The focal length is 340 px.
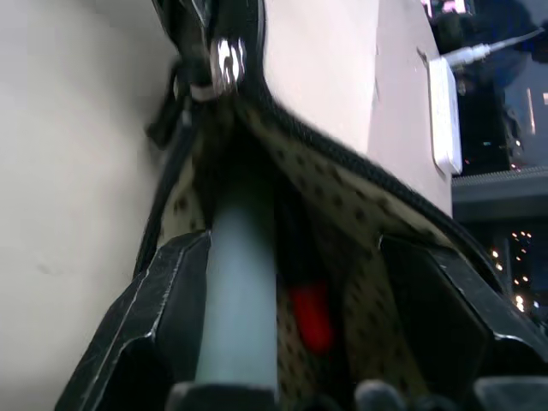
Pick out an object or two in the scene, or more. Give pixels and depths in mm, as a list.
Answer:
- pale mint highlighter (235, 291): 95 mm
- red marker (310, 317): 135 mm

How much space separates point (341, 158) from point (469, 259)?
0.037 m

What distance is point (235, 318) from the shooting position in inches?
3.54

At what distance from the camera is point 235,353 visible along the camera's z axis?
0.085 metres

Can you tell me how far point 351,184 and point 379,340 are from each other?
5.3cm

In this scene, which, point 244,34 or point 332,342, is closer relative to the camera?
point 244,34

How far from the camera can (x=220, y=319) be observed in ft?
0.292

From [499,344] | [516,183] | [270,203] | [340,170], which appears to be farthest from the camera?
[516,183]

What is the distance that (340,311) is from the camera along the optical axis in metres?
0.128

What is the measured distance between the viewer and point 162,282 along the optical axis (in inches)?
2.68

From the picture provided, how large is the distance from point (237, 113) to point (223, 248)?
0.040 m

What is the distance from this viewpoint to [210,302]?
0.092 meters

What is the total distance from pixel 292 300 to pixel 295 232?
3.1cm

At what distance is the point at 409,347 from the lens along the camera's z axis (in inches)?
3.44

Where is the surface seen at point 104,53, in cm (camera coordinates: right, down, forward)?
(-6.5, -6.0, 13.2)

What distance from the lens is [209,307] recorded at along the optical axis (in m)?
0.091

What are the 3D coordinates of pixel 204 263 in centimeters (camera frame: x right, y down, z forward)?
(-1.8, 1.6, 9.5)

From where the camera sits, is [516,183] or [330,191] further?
[516,183]
